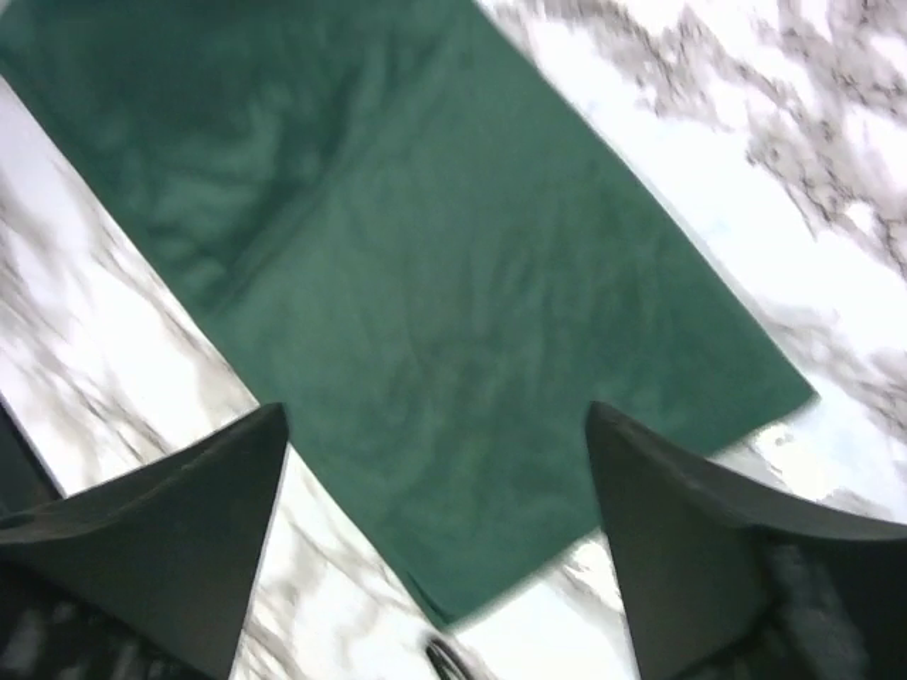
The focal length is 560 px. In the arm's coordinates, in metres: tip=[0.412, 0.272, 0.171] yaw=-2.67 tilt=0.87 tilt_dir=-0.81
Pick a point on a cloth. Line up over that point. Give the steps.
Cloth: pixel (423, 262)
Where the gripper would land: (536, 368)
Error right in the image ~ -0.059 m
Error up in the image ~ 0.055 m
Image right, in the arm's axes = (cos(yaw), sin(yaw)) = (cos(-2.67), sin(-2.67)) = (-0.891, -0.454)
Image up, in the arm's axes = (-sin(yaw), cos(yaw)) = (0.454, -0.891)
Move = error right * image right + error up * image up = -0.059 * (-0.891, -0.454) + 0.055 * (0.454, -0.891) = (0.078, -0.022) m
Target = tip + move = (0.412, 0.272) + (0.078, -0.022) = (0.490, 0.250) m
Length of the move = sqrt(0.078**2 + (-0.022)**2) = 0.081 m
Lined up before moving (within 0.02 m)? 0.081 >= 0.02, so no
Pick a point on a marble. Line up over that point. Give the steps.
Marble: pixel (757, 114)
Where the gripper would land: (536, 368)
Error right in the image ~ 0.100 m
Error up in the image ~ 0.114 m
Image right, in the arm's axes = (cos(yaw), sin(yaw)) = (cos(-2.67), sin(-2.67)) = (-0.891, -0.454)
Image up, in the arm's axes = (-sin(yaw), cos(yaw)) = (0.454, -0.891)
Move = error right * image right + error up * image up = 0.100 * (-0.891, -0.454) + 0.114 * (0.454, -0.891) = (-0.037, -0.147) m
Target = tip + move = (0.412, 0.272) + (-0.037, -0.147) = (0.375, 0.125) m
Length of the move = sqrt((-0.037)**2 + (-0.147)**2) = 0.152 m
Lined up before moving (within 0.02 m)? 0.152 >= 0.02, so no
